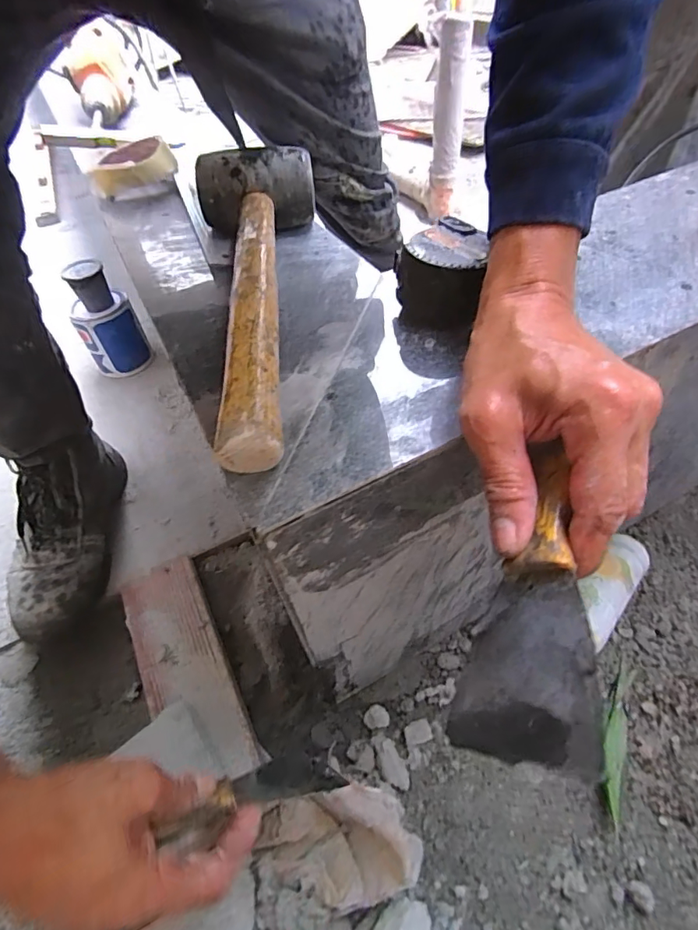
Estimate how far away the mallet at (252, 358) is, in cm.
32.5
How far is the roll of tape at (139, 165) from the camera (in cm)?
52.5
